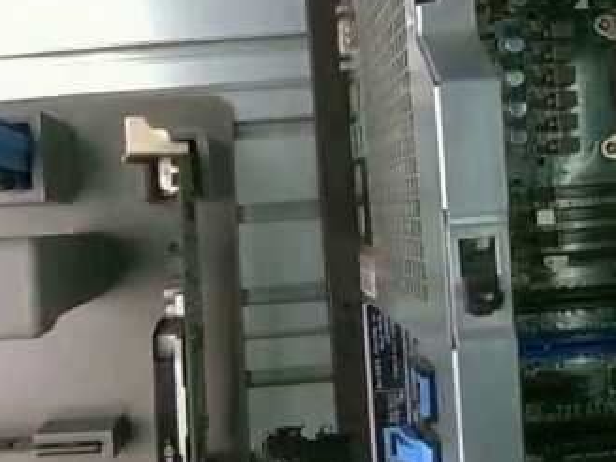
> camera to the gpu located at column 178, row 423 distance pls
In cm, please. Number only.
27.0
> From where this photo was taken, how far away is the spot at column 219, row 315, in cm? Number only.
34.4
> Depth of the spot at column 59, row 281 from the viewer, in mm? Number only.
234
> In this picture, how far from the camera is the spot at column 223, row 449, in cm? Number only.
34.6
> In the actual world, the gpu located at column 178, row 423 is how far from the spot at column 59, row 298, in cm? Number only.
7.1
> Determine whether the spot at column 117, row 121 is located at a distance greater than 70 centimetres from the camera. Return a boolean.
false
